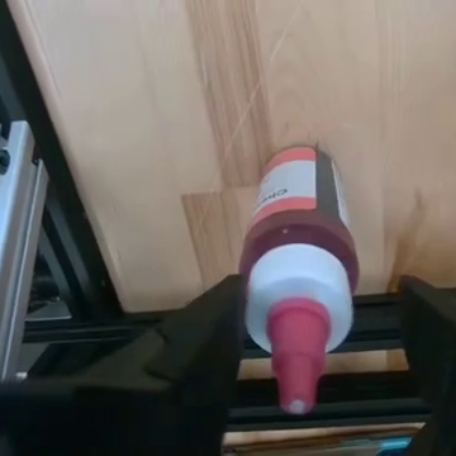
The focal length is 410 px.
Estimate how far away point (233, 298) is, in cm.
8.8
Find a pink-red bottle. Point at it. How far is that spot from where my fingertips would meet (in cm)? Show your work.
Where the fingertips would meet: pixel (330, 299), depth ≈ 10.9 cm
Pink-red bottle: pixel (298, 259), depth ≈ 10.1 cm
Ahead = object depth - fingertip depth = 10.1 - 10.9 = -0.8 cm
Right of the fingertips ≈ -0.9 cm
Down from the fingertips ≈ -1.1 cm
Total distance = √(ahead² + right² + down²) = √((-0.8)² + (-0.9)² + (-1.1)²) = 1.6 cm
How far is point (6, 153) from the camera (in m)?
0.177
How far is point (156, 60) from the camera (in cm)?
16.2
